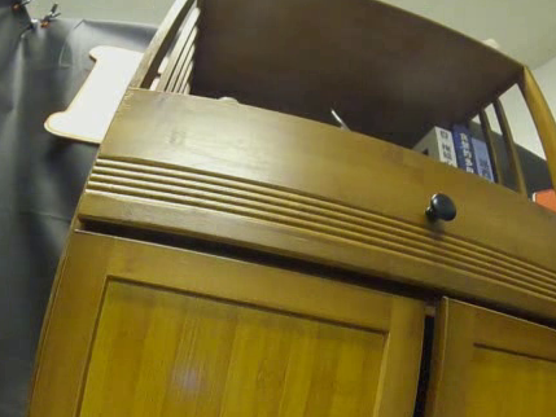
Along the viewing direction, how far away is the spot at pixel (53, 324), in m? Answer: The camera is 0.221m from the spot at pixel (53, 324).
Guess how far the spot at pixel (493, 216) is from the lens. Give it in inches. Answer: That's 14.3in.
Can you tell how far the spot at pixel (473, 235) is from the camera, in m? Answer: Roughly 0.344m from the viewpoint.
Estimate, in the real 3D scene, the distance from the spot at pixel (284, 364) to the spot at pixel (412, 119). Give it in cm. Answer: 71.2cm or so.
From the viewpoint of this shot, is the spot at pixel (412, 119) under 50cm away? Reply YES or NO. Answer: NO
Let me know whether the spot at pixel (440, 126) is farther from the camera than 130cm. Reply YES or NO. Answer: NO
